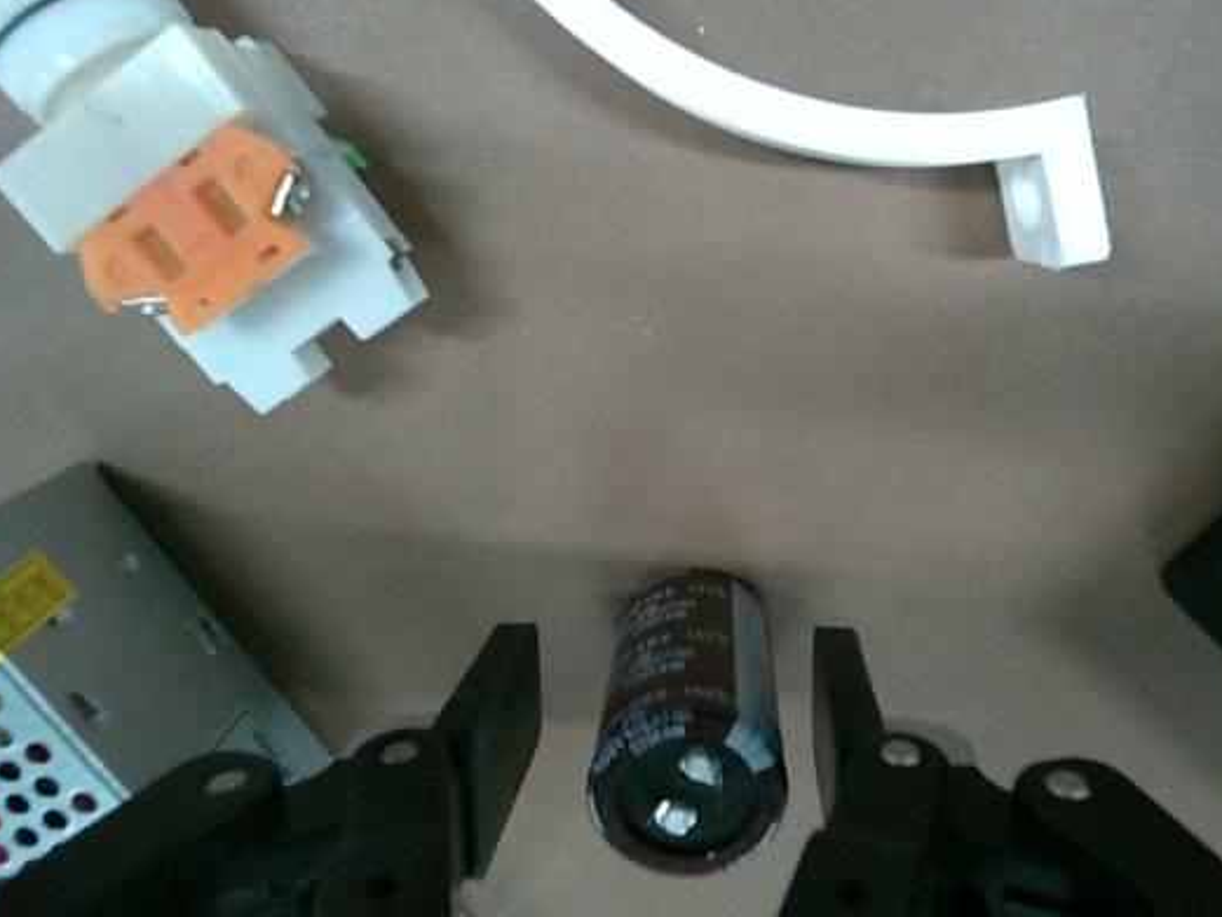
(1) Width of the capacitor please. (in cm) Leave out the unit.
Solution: 2.6
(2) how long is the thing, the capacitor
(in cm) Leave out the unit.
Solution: 5.1
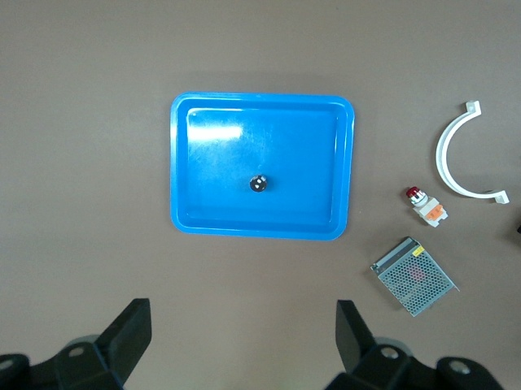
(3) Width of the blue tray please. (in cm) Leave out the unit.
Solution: 33.3
